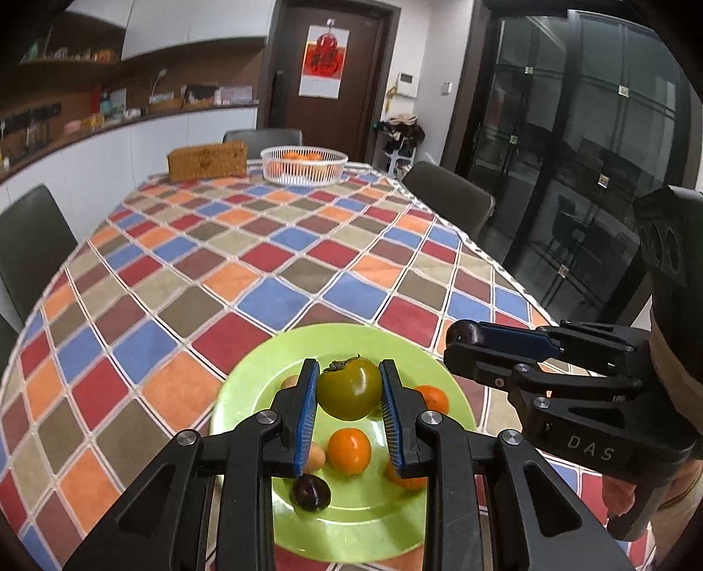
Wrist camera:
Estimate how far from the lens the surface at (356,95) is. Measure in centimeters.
I'd estimate 181.4cm.
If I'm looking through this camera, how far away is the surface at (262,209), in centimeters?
It's 53.0cm away.
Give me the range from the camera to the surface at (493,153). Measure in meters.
Close to 1.358m.
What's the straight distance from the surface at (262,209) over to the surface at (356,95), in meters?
Around 2.010m, point to point.
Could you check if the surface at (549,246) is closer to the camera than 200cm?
Yes.
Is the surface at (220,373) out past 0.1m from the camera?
Yes.
